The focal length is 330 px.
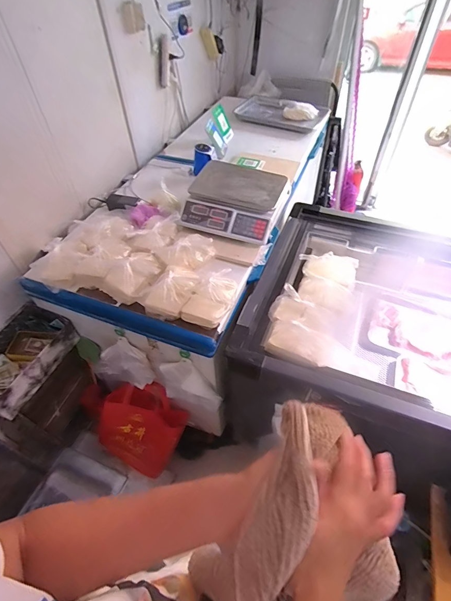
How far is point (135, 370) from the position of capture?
46.22 inches

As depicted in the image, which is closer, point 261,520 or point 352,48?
point 261,520

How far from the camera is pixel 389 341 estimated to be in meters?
1.351

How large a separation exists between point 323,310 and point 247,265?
0.973 feet

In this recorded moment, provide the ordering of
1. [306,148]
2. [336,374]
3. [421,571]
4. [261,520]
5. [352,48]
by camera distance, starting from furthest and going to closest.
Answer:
[352,48]
[306,148]
[421,571]
[336,374]
[261,520]

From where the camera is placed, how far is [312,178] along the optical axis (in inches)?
100.14

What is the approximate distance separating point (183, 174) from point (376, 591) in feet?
5.019

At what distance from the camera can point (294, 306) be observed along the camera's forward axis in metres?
1.024

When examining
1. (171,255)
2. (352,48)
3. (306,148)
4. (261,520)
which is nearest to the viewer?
(261,520)

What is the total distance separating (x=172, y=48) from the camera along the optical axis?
161.7 centimetres

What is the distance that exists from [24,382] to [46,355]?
0.102 meters

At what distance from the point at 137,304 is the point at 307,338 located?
1.756 ft

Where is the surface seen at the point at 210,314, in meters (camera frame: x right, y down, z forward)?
(-0.043, 0.039, 0.935)

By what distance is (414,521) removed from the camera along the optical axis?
1039 mm

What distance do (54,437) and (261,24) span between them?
2.690 metres

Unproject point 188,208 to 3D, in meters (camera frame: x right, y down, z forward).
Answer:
(-0.135, -0.340, 1.205)

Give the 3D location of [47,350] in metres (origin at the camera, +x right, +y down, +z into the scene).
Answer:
(-0.599, 0.168, 1.117)

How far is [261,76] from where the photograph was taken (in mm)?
2341

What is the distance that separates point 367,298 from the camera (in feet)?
4.741

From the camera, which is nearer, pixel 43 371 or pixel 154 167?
pixel 43 371

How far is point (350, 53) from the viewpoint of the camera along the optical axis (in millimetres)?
2179

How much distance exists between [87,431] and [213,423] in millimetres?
634

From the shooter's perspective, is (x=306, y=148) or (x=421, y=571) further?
(x=306, y=148)
